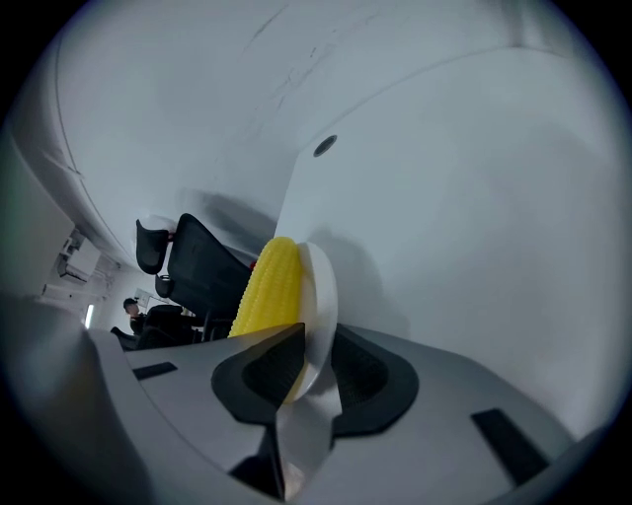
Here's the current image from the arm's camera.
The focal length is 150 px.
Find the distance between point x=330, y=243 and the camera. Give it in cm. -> From the viewpoint of this photo, point x=330, y=243 is 15.9 centimeters away.
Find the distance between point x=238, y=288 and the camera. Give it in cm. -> Relative to the camera, point x=238, y=288 sits at a depth of 78.8 centimeters.
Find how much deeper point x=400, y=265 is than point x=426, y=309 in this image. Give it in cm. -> The additional distance from the camera to point x=400, y=265, beyond point x=426, y=309, is 2.3 centimeters.
